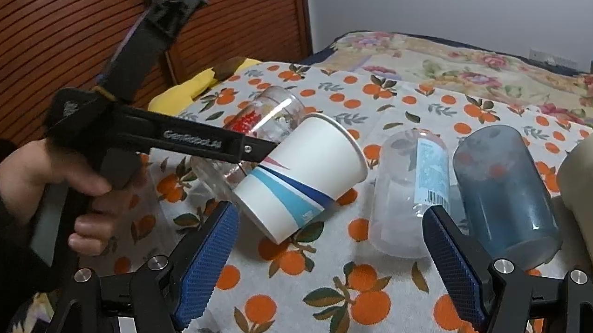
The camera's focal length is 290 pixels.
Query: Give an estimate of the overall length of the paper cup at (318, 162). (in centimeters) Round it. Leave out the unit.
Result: 9
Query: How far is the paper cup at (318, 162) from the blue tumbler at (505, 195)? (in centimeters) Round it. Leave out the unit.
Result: 13
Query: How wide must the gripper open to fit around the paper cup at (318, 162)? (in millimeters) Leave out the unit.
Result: 56
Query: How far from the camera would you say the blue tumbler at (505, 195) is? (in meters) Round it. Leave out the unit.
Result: 0.15
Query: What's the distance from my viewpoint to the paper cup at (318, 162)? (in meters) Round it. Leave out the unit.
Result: 0.19
